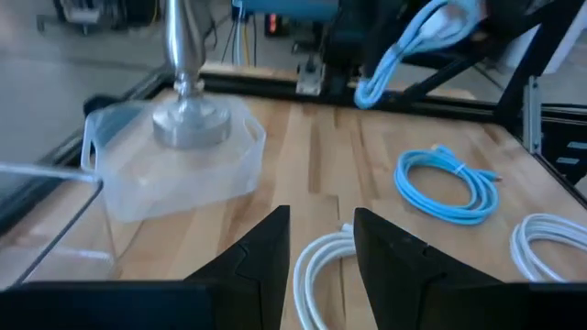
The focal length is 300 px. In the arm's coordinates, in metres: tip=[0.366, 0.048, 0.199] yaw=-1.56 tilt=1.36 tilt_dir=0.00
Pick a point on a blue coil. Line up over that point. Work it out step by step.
Blue coil: pixel (447, 184)
Spot straight below the gripper: below the picture
Offset right in the picture ~ 0.229 m
Offset up in the picture ~ 0.287 m
Picture right, in the arm's axes = (cos(yaw), sin(yaw)) = (cos(-1.56), sin(-1.56)) = (0.011, -1.000)
Picture up, in the arm's axes = (-sin(yaw), cos(yaw)) = (1.000, 0.011)
Move = offset right * picture right + offset up * picture up = 0.229 * (0.011, -1.000) + 0.287 * (1.000, 0.011) = (0.290, -0.226) m
New position = tip + move = (0.366, 0.048) + (0.290, -0.226) = (0.656, -0.178) m
Length of the move = sqrt(0.290**2 + (-0.226)**2) = 0.368 m
Lined up to begin with (within 0.02 m)? 0.368 >= 0.02, so no
